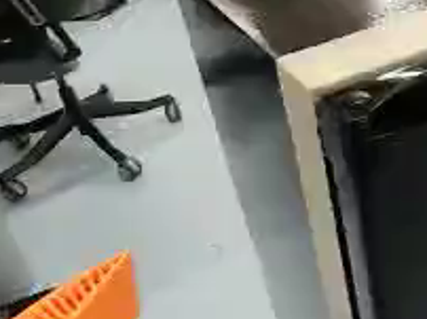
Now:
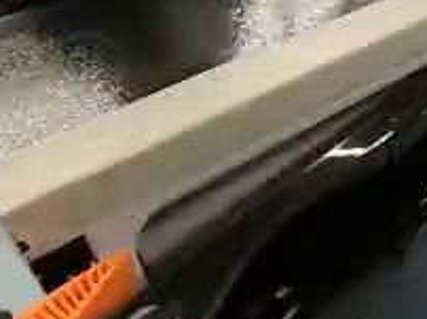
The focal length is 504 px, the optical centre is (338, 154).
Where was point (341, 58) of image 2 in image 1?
out of view
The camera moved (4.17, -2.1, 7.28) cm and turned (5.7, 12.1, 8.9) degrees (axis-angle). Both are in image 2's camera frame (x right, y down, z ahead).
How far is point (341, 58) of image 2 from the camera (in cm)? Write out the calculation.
Match in image 1: out of view, so can't triangulate
Depth: about 23.2 cm
